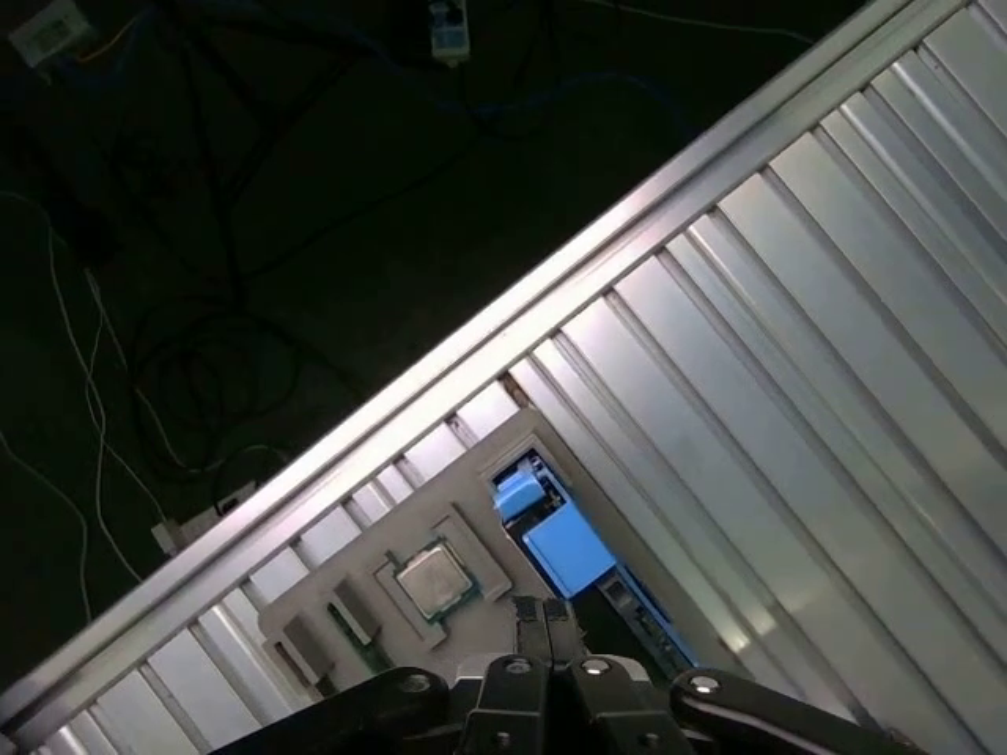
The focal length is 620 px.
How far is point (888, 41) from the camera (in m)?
0.371
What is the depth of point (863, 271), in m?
0.367
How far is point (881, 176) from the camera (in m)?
0.369
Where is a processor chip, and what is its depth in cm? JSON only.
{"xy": [435, 581], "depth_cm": 34.9}
